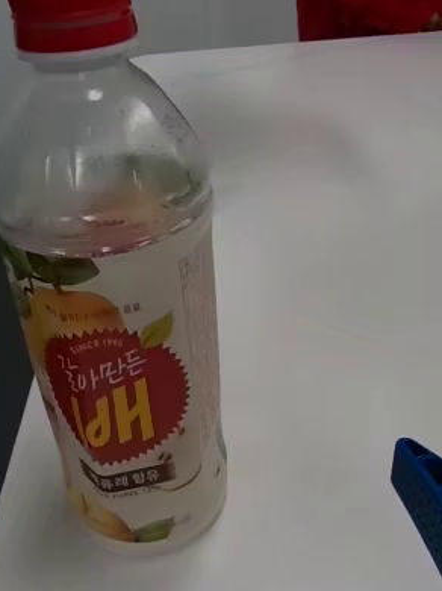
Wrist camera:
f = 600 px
Please verify whether the lens is less than 70 millimetres from the spot at 144,211.
A: Yes B: No
B
Need depth of the plastic bottle at 109,261 from the camera.
A: 151 millimetres B: 36 millimetres C: 73 millimetres D: 17 millimetres
A
From the plastic bottle at 109,261, how far is the spot at 170,297?
A: 23 millimetres B: 50 millimetres C: 240 millimetres D: 110 millimetres
A
Estimate the camera's range to the spot at 249,41.
A: 1517 millimetres B: 893 millimetres
A
Between the spot at 144,211 and the spot at 283,429, what's the distance?
A: 164 millimetres B: 75 millimetres
A
